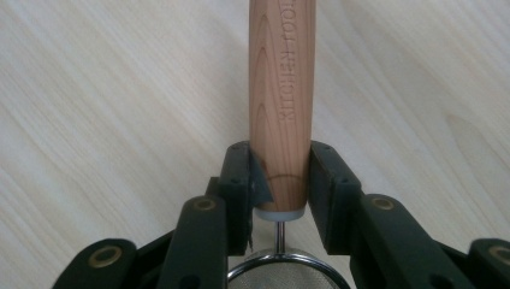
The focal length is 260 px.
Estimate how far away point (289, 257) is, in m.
0.093
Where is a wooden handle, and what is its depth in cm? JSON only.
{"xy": [282, 18], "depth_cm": 8.1}
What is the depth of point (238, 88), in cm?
14.6
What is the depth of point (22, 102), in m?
0.138
